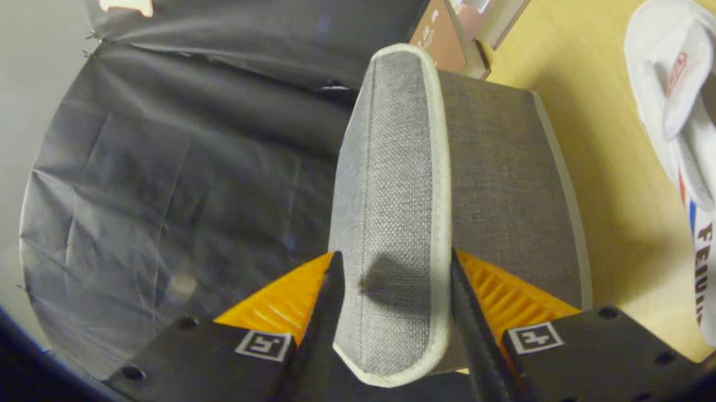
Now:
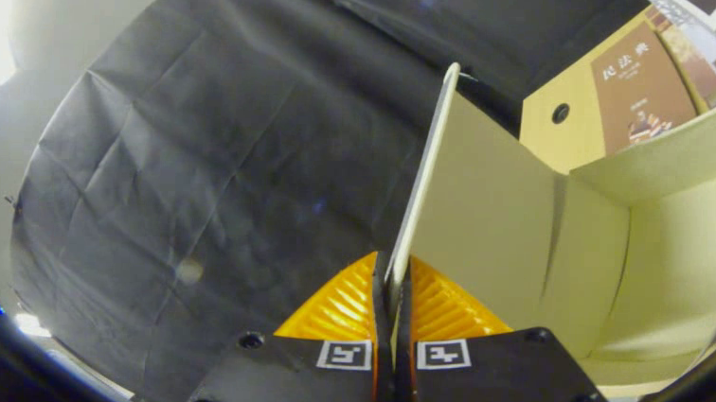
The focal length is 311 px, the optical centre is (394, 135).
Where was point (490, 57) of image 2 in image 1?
[346, 66]
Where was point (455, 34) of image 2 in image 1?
[310, 56]
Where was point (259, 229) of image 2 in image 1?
[197, 265]
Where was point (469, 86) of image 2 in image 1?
[341, 96]
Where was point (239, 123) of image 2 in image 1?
[156, 182]
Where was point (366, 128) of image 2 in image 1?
[255, 159]
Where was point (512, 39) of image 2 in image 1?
[357, 45]
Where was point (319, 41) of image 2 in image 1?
[201, 95]
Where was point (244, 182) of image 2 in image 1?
[174, 229]
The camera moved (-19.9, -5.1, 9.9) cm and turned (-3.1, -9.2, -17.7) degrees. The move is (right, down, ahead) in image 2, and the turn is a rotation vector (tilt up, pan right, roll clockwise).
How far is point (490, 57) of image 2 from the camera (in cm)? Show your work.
Match in image 1: (346, 66)
Lens distortion: too large to triangulate
Depth ≈ 89.4 cm
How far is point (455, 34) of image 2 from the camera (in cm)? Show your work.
Match in image 1: (310, 56)
Lens distortion: too large to triangulate
Depth ≈ 87.5 cm
